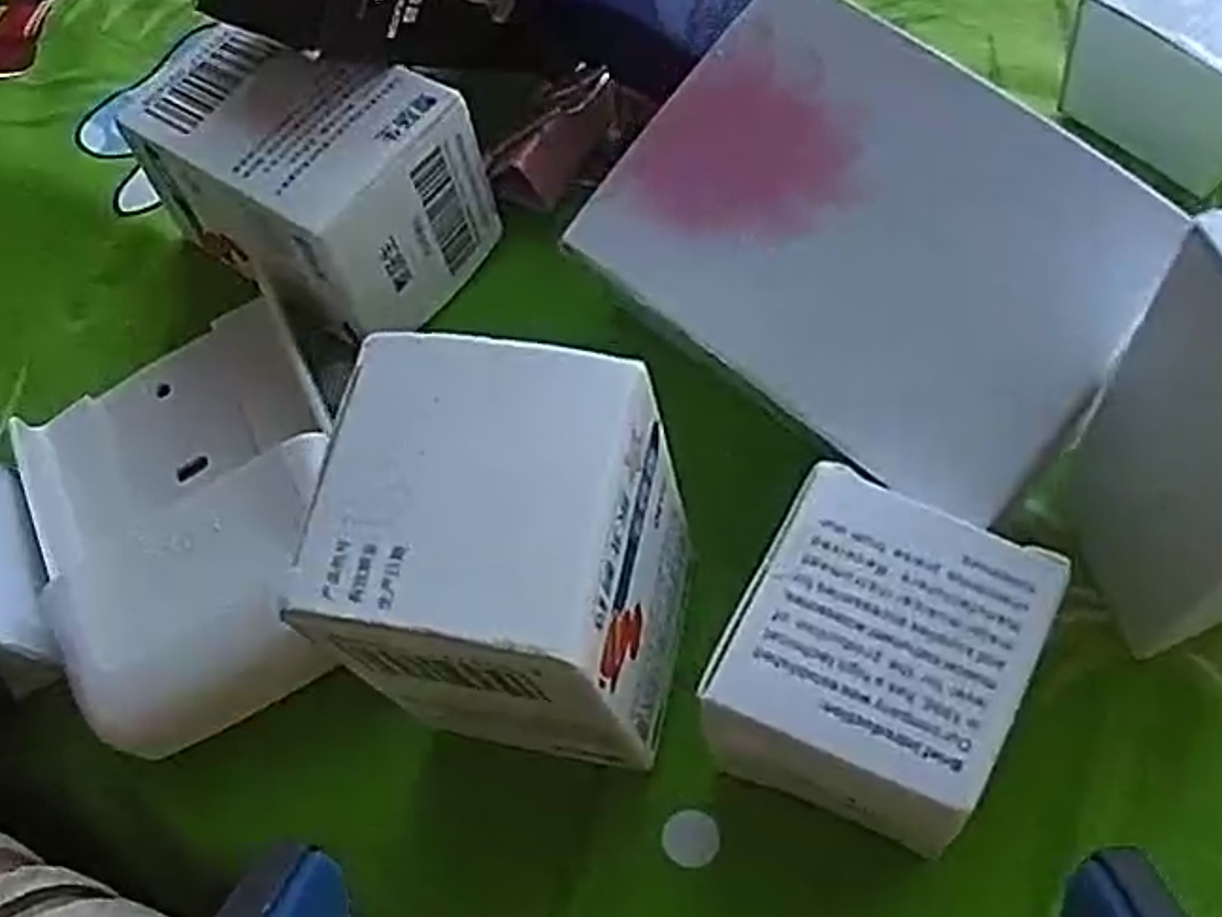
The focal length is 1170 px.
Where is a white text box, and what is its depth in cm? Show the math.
Pixel: (879, 650)
Edge pixels: (741, 600), (1015, 716)
Span in pixels = √((1015 − 741)² + (716 − 600)²) = 298 px
Real span ≈ 4.1 cm
Depth = focal length × real span / span in pixels = 1170 × 4.1 / 298 = 16.1 cm
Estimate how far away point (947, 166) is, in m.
0.18
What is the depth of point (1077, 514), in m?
0.20
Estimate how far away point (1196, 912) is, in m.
0.18
